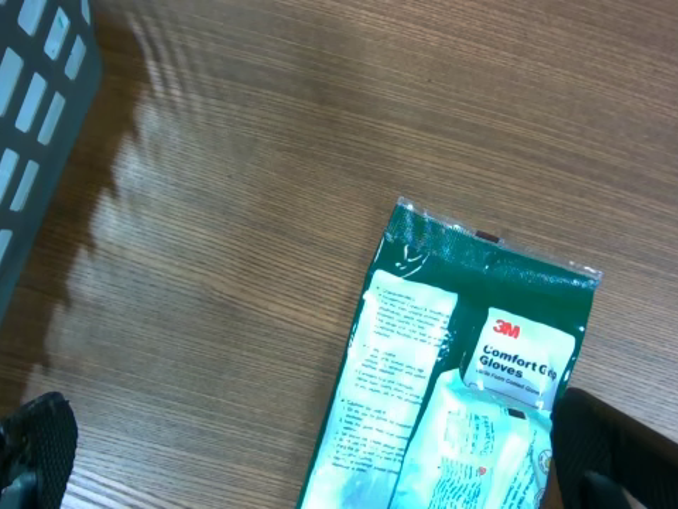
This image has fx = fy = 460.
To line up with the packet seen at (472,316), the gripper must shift right.
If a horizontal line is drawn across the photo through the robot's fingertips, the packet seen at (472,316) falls above it.
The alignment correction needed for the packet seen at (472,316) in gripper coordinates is 0.093 m to the right and 0.079 m down.
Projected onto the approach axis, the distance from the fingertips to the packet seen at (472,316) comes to 0.157 m.
